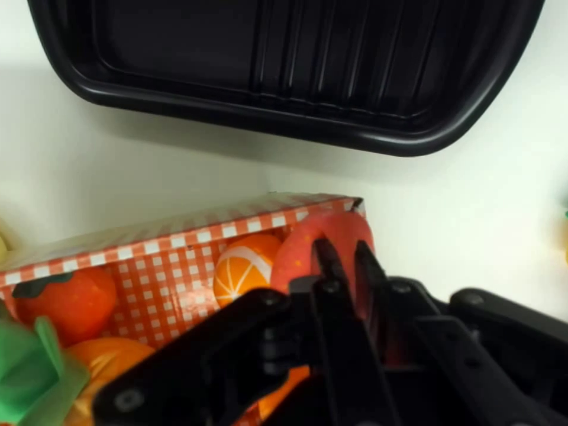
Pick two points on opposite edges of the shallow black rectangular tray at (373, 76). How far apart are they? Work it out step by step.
Actual size ≈ 23.2 cm
Edges: (61, 77), (507, 77)
Apparent size = 507 − 61 = 446 px
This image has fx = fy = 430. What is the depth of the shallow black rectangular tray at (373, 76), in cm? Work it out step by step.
Distance = focal length × actual size ÷ apparent size = 430 × 23.2 ÷ 446 = 22.4 cm
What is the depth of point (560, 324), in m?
0.109
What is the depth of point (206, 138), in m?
0.274
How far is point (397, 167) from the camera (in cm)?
25.6
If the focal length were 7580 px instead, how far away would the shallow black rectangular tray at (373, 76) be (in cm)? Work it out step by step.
Distance = focal length × actual size ÷ apparent size = 7580 × 23.2 ÷ 446 = 394.3 cm
